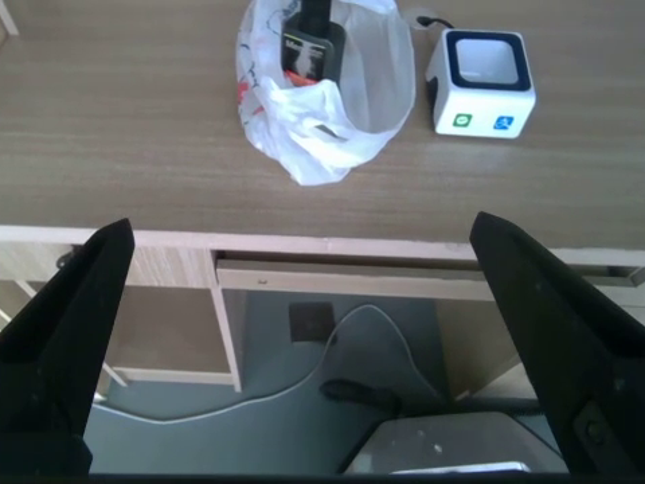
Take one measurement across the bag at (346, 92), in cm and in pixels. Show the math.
Real span: about 19.7 cm
Endpoints: (238, 92), (414, 92)
Span in the image = 414 - 238 = 176 px
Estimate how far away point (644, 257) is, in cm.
43.8
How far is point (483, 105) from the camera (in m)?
0.48
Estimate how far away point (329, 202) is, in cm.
46.0
